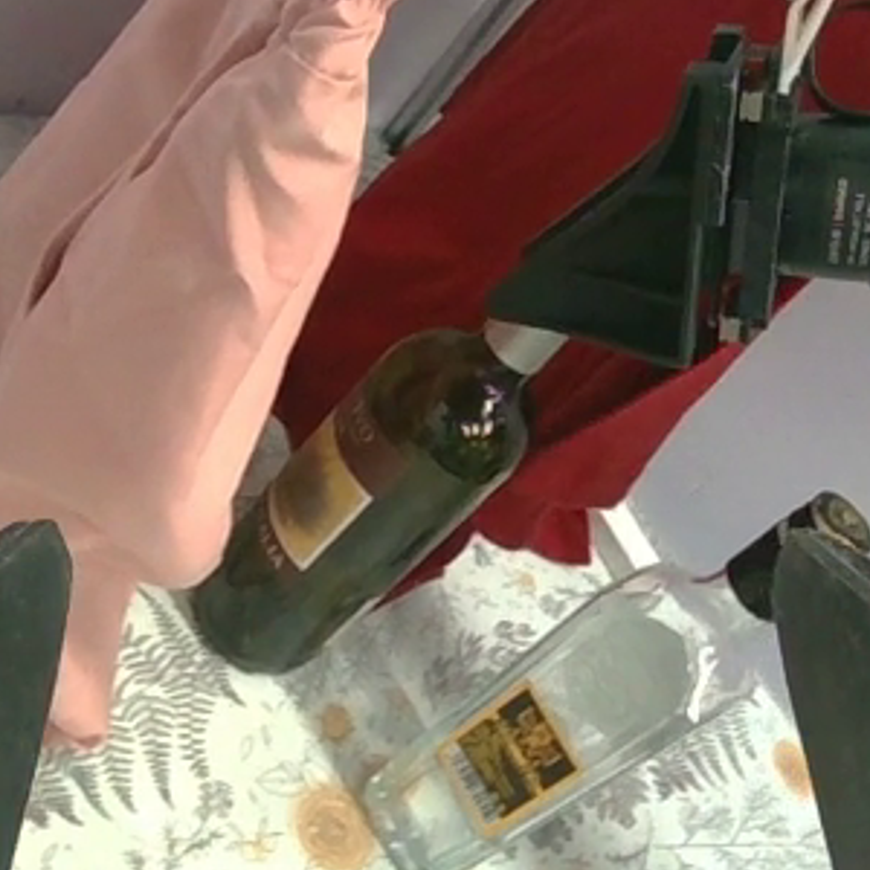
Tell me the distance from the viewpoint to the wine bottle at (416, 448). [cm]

Estimated at 51.2 centimeters.

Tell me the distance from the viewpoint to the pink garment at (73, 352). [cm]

Estimated at 35.5 centimeters.

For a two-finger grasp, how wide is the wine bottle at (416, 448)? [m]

Maybe 0.070 meters.

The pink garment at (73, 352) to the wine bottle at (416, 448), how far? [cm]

Around 18.6 centimeters, point to point.

